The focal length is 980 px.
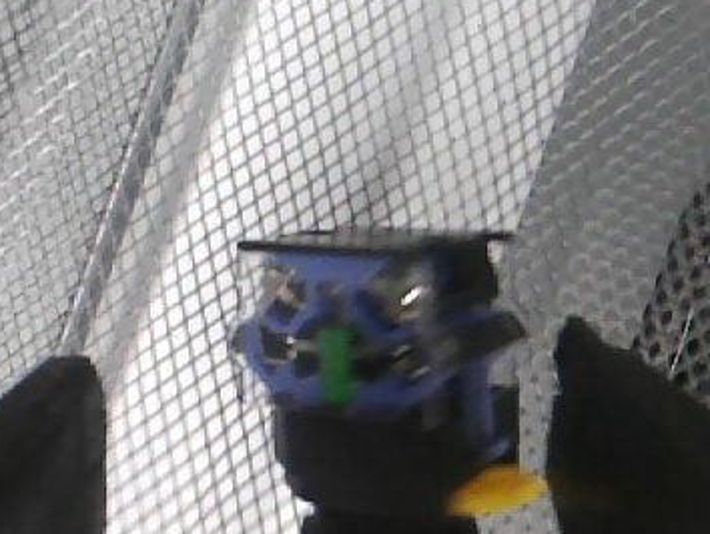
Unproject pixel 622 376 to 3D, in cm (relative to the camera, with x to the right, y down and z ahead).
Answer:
(2.8, 1.1, 10.6)

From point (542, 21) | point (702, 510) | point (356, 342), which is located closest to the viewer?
point (702, 510)

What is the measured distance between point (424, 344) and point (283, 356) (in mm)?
21

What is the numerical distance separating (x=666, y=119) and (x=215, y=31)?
0.399 ft

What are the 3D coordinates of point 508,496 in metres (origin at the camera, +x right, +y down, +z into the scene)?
(0.022, 0.032, 0.144)

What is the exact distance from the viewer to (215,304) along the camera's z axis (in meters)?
0.27

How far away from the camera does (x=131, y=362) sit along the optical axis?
0.27 meters

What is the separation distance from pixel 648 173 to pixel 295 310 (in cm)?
14.4

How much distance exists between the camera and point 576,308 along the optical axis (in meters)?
0.26

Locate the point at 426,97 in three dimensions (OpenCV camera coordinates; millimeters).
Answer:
(19, -45, 259)

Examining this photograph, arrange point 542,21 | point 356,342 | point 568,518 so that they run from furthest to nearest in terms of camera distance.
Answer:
point 542,21
point 356,342
point 568,518

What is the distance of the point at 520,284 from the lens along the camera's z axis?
0.857 ft

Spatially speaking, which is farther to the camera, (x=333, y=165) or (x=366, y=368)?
(x=333, y=165)

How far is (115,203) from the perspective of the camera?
0.867ft

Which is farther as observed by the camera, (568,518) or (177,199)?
(177,199)

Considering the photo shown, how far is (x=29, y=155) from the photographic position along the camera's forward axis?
26.1cm

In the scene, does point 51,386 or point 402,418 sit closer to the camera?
point 51,386

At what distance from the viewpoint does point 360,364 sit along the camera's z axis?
14.6 centimetres

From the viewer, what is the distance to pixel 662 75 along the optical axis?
258 mm

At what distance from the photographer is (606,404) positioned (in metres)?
0.11

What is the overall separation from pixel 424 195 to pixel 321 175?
0.03 m

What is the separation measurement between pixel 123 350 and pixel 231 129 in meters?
0.07

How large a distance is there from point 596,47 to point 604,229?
48 mm
